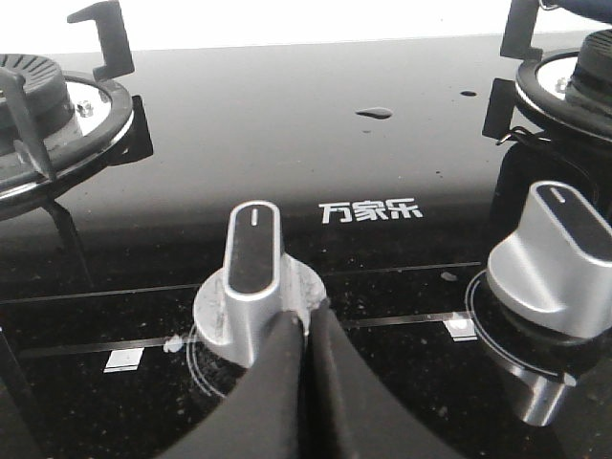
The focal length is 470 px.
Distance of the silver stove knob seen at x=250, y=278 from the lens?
12.9cm
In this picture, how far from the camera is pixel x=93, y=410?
14.2cm
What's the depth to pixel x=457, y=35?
48.6cm
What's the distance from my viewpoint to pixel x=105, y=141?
27.4cm
